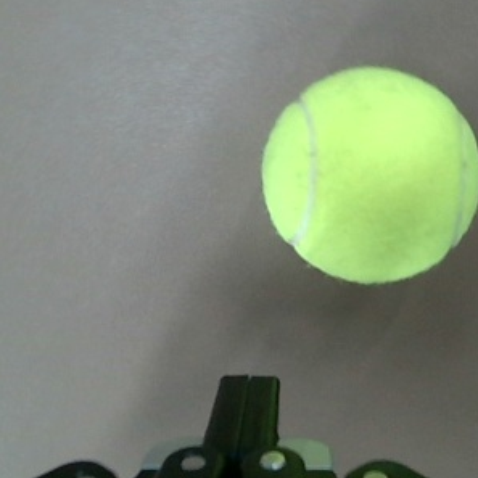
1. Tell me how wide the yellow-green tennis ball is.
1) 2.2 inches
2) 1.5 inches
1)
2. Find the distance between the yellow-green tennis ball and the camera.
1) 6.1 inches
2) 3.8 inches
1)
